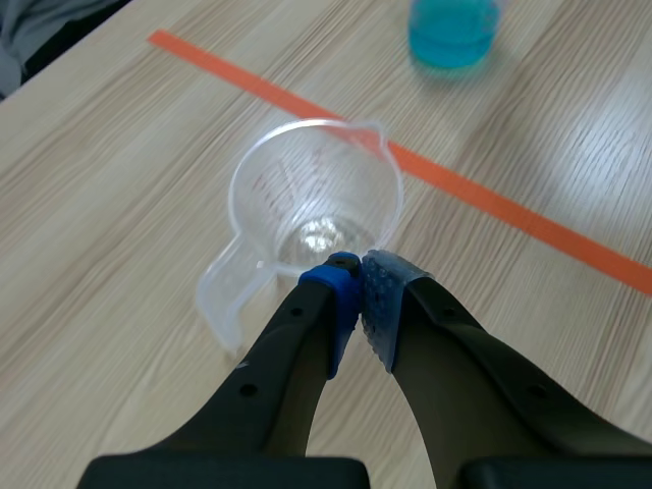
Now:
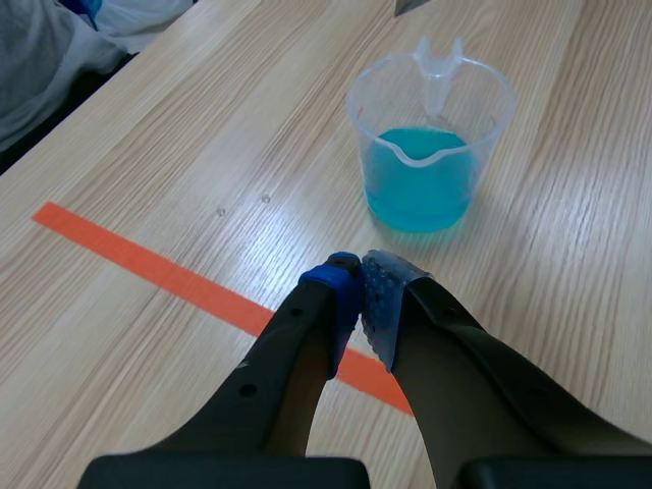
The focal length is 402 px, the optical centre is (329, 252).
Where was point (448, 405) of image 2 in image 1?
on the gripper
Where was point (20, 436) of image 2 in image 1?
[148, 169]
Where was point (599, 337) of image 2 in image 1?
[569, 147]
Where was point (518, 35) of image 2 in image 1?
out of view
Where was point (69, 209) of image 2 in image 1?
[176, 35]
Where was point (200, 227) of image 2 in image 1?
[277, 54]
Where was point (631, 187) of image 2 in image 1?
[624, 54]
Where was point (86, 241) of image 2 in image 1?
[189, 57]
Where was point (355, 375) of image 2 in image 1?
hidden
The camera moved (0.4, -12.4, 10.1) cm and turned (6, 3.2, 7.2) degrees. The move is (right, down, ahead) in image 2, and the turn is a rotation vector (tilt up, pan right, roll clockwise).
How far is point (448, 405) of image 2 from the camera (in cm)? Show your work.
Same point in image 1: it moves with the camera, so can't triangulate
Depth by eye ≈ 7.9 cm
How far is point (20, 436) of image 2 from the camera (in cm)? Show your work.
Same point in image 1: (148, 169)
Lens distortion: small
With the camera's turn undone = (148, 169) rotated by (-6, -3.2, -7.2) degrees = (116, 235)
Shift in y = 235 − 436 = -201 px
Pixels from centre = 235 − 252 = -17 px
Depth = (focal length × move down − pixels from centre × move ahead) ÷ shift = (402 × (-12.4) − (-17) × 10.1) ÷ (-201) = (-4984.8 − (-171.7)) ÷ (-201) = -4813.1 ÷ (-201) = 23.9 cm
